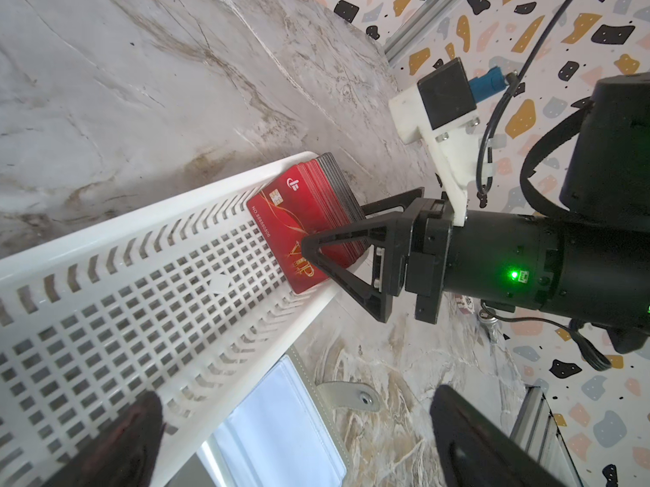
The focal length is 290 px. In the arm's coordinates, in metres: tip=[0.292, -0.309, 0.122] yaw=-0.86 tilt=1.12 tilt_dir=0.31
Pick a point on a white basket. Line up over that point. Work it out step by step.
White basket: pixel (156, 301)
Spot straight below the gripper: (209, 406)
Offset right in the picture ≈ -0.027 m
Offset up in the picture ≈ 0.053 m
Picture right, in the arm's axes = (cos(yaw), sin(yaw)) = (cos(-0.86), sin(-0.86)) = (0.652, -0.758)
Picture up, in the arm's axes = (-sin(yaw), cos(yaw)) = (0.758, 0.652)
Move = offset right * picture right + offset up * picture up = -0.027 * (0.652, -0.758) + 0.053 * (0.758, 0.652) = (0.023, 0.055) m
New position = tip + move = (0.292, -0.309) + (0.023, 0.055) = (0.315, -0.254) m
Length of the move = sqrt(0.023^2 + 0.055^2) = 0.060 m
Lined up before the move (within 0.02 m)? 0.060 >= 0.02, so no
